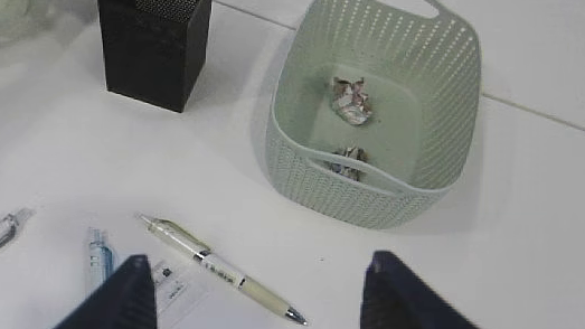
### How far does the black pen holder at (x=152, y=18) lie from the point of view of this shot? (in inches)
16.4 inches.

### aligned with the black pen holder at (x=152, y=18) within 2 inches?
no

